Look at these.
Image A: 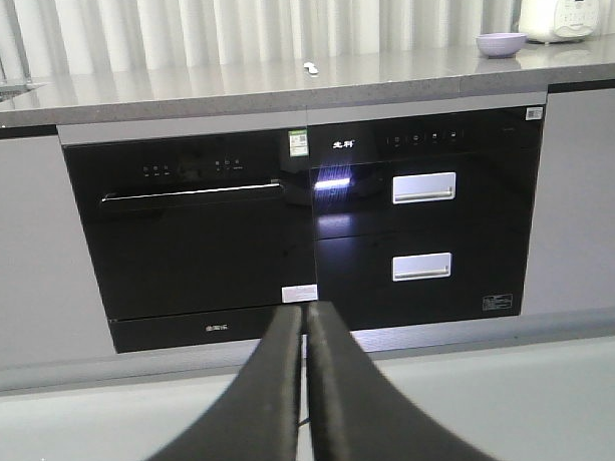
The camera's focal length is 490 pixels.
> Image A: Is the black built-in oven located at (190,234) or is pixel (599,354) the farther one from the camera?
Pixel (599,354).
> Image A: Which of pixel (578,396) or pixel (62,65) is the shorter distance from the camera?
Pixel (578,396).
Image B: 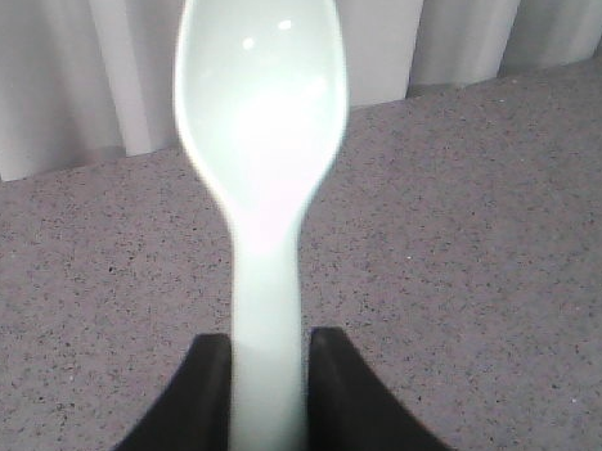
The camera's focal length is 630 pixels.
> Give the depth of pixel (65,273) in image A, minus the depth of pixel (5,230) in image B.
0.73m.
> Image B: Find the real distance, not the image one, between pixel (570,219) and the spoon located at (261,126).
About 0.51m.
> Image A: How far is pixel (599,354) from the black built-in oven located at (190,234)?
About 1.22m.
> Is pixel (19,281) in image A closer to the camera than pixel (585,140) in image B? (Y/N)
N.
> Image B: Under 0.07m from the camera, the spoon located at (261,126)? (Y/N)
N.
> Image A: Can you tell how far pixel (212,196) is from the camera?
About 1.23m.
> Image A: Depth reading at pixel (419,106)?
About 1.20m.
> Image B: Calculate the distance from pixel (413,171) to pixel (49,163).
About 0.37m.
